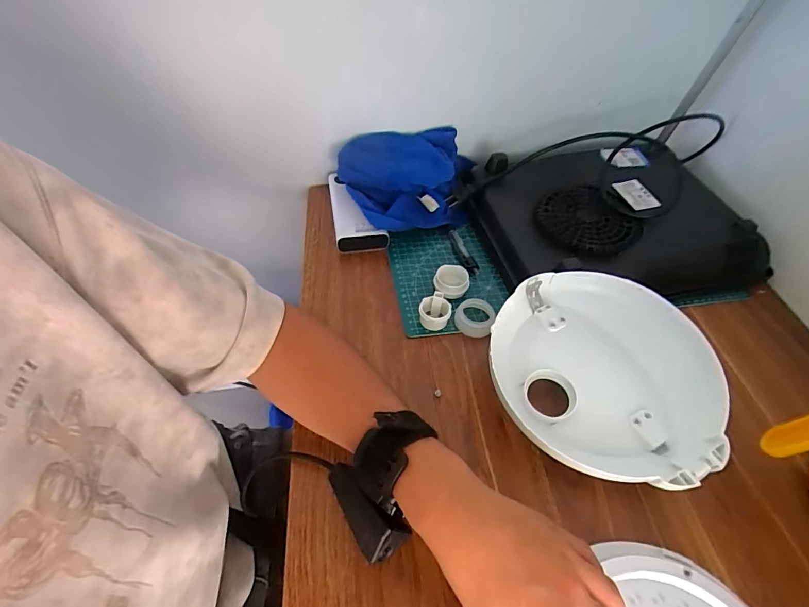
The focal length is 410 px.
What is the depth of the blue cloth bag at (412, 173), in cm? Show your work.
Edges: (336, 166), (472, 166)
Real size ≈ 18.9 cm
Size in the image = 472 − 336 = 136 px
Distance from the camera = focal length × real size / size in the image = 410 × 18.9 / 136 = 57.0 cm
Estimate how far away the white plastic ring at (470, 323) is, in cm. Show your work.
Edges: (454, 316), (495, 316)
Real size ≈ 4.7 cm
Size in the image = 495 − 454 = 41 px
Distance from the camera = focal length × real size / size in the image = 410 × 4.7 / 41 = 47.0 cm
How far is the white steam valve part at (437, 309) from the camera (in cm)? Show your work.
Edges: (434, 292), (434, 331)
Real size ≈ 4.4 cm
Size in the image = 331 − 292 = 39 px
Distance from the camera = focal length × real size / size in the image = 410 × 4.4 / 39 = 46.3 cm
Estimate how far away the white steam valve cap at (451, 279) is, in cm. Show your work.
Edges: (433, 281), (469, 281)
Real size ≈ 4.3 cm
Size in the image = 469 − 433 = 36 px
Distance from the camera = focal length × real size / size in the image = 410 × 4.3 / 36 = 49.0 cm
